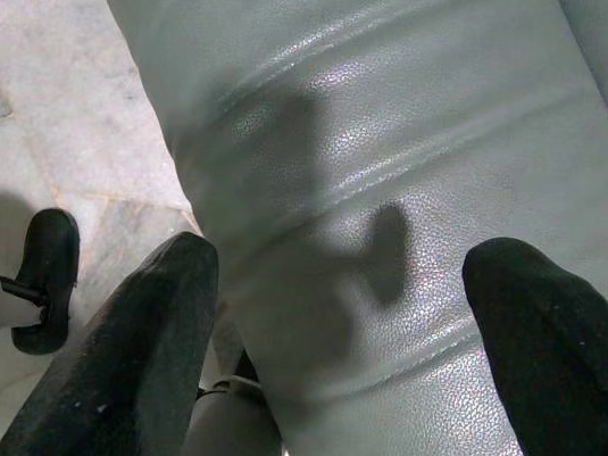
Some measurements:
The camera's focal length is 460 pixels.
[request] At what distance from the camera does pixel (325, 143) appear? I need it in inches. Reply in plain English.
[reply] In camera coordinates, pixel (325, 143) has a depth of 6.6 in.
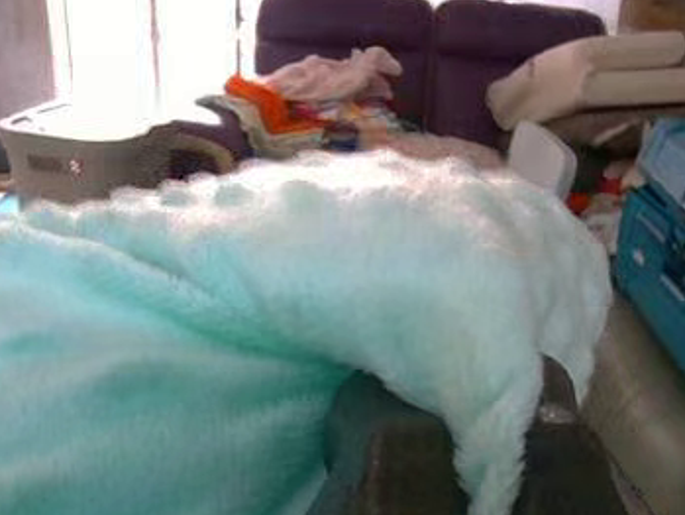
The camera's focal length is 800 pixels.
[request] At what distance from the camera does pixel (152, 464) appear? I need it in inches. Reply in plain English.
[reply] In camera coordinates, pixel (152, 464) has a depth of 3.7 in.
